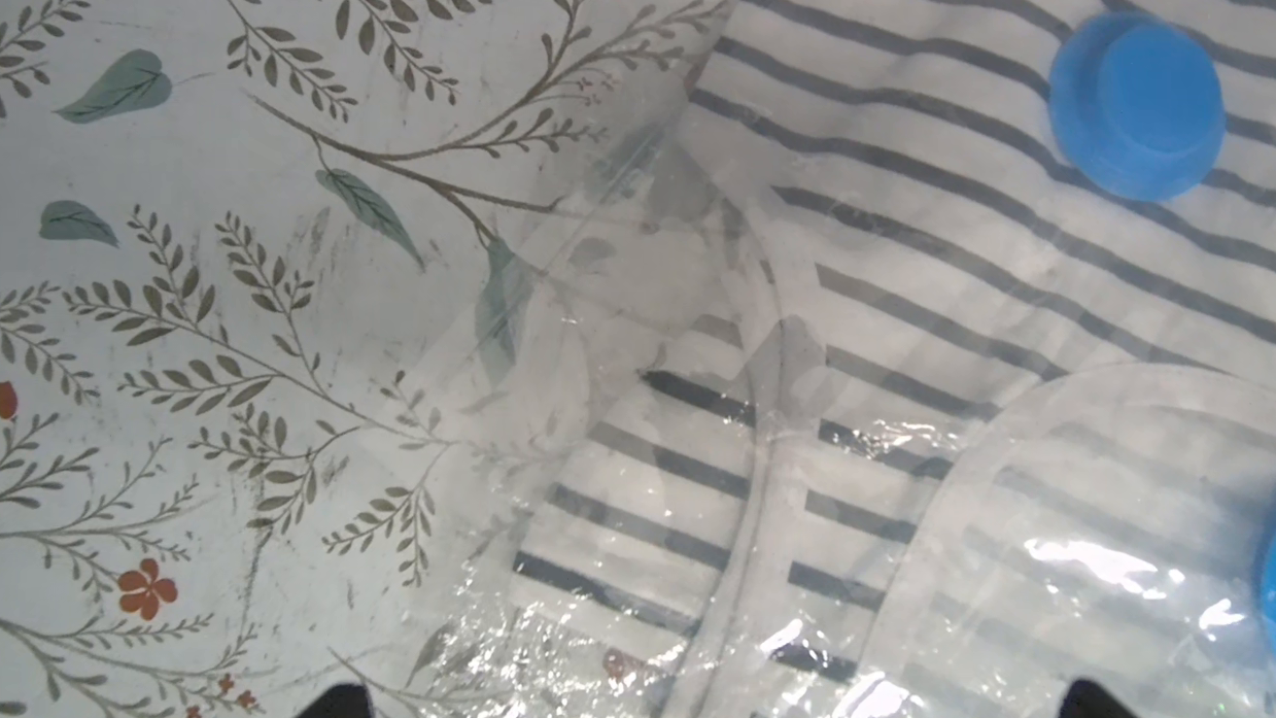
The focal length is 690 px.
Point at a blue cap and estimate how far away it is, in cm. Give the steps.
Pixel: (1135, 104)
Edges: (1049, 81), (1225, 132)
Span in pixels = sqrt((1225 - 1049)^2 + (132 - 81)^2) = 183 px
Real span ≈ 5.2 cm
Distance = focal length * real span / span in pixels = 690 * 5.2 / 183 = 19.6 cm
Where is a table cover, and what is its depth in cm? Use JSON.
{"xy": [41, 246], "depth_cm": 19.7}
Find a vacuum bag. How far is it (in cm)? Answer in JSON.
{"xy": [953, 406], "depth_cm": 19.7}
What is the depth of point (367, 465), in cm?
19.1
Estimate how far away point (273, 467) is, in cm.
19.0
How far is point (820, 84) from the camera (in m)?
0.211
